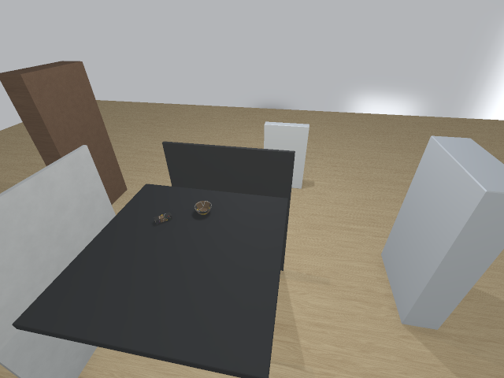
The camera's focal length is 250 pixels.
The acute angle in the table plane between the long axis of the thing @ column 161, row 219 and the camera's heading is 60 degrees.
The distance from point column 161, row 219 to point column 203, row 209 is 19 cm.
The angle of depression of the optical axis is 35 degrees.
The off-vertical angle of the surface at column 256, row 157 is 0 degrees.
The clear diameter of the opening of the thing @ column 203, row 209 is 7 cm.
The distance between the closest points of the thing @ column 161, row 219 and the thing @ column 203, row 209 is 10 cm.
